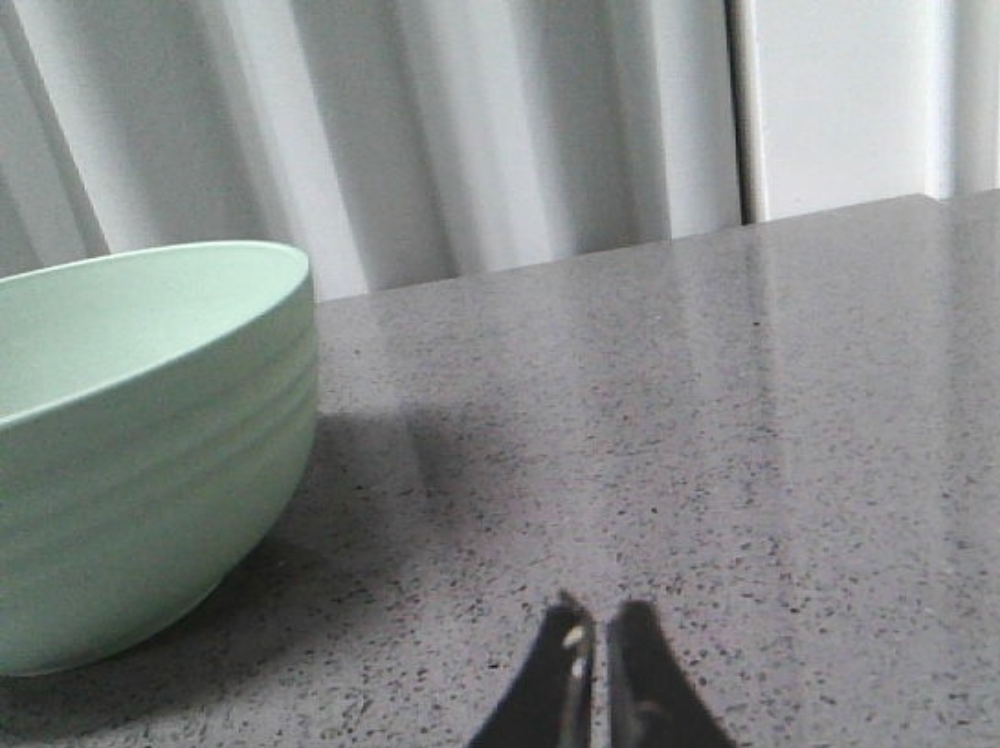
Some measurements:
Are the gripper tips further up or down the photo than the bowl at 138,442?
Down.

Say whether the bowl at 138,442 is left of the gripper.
Yes.

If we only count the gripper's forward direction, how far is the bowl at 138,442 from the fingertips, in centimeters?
Roughly 11.0 cm.

